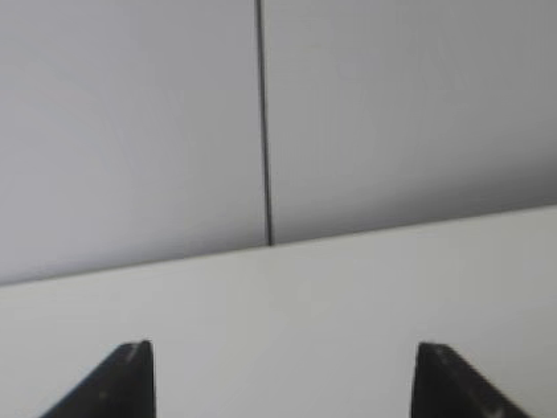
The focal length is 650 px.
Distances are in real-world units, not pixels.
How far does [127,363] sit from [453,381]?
0.169ft

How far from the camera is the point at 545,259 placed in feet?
1.812

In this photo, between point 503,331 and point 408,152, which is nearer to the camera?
point 503,331

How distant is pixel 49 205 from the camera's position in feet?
1.722

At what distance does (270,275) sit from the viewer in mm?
540

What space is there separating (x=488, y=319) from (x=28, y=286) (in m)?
0.362

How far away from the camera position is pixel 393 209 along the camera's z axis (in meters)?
0.580

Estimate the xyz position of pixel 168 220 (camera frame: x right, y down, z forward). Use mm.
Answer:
(-93, 10, 547)

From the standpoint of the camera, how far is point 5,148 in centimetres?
49.3

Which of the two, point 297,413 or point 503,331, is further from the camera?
point 503,331

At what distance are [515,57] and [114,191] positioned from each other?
0.344 m

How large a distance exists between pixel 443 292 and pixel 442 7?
0.222 m

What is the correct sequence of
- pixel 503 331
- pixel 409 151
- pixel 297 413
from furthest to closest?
pixel 409 151 → pixel 503 331 → pixel 297 413

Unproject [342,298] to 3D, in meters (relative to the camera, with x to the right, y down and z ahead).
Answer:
(0.050, 0.071, 0.511)

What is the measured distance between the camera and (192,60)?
19.27 inches

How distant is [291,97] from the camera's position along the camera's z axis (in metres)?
0.517

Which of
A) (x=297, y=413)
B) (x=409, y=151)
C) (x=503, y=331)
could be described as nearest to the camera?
(x=297, y=413)

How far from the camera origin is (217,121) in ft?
1.689

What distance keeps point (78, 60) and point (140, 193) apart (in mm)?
117

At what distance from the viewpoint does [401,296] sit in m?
0.511

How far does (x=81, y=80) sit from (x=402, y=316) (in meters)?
0.297

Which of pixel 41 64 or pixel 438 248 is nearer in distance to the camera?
pixel 41 64

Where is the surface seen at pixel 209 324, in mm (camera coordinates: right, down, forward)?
(-52, 87, 486)
